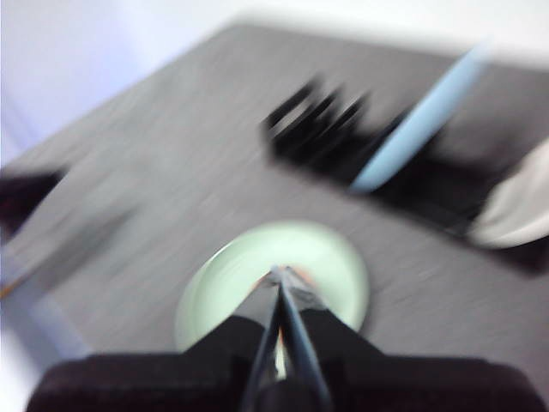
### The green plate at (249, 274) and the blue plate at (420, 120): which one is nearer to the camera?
the blue plate

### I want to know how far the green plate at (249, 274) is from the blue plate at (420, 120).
about 267 millimeters

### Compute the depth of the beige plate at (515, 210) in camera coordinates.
about 420 millimeters

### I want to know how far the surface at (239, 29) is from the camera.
about 1016 millimeters

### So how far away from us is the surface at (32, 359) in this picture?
about 459 millimeters

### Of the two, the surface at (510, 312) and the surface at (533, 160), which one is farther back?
the surface at (533, 160)

